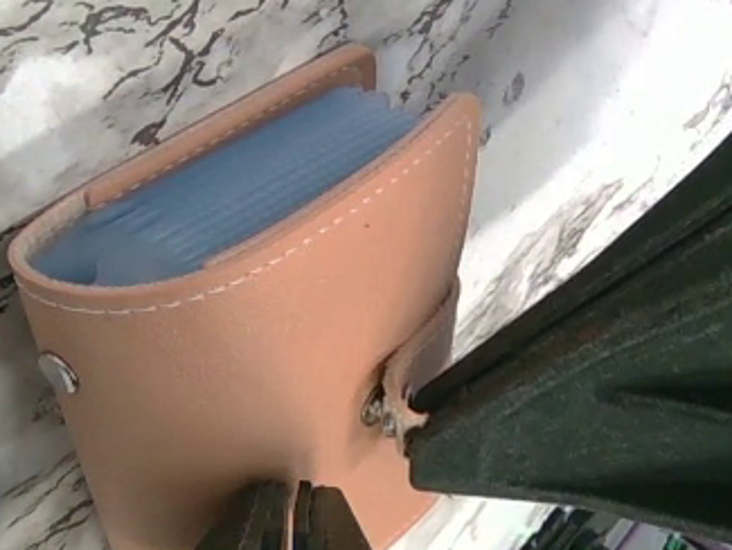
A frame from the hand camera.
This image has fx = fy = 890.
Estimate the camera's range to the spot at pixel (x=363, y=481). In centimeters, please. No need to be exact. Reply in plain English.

That's 16 cm.

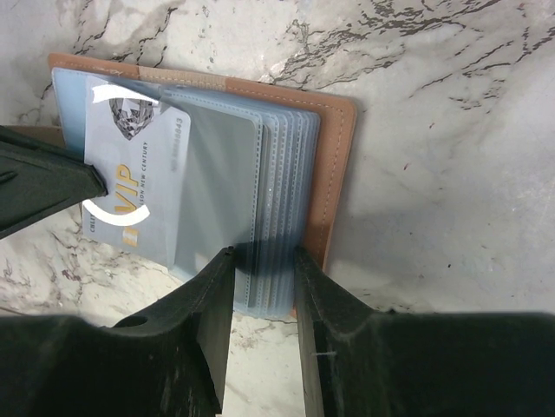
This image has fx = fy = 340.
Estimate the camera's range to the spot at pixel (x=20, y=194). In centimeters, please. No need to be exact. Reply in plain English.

That's 16 cm.

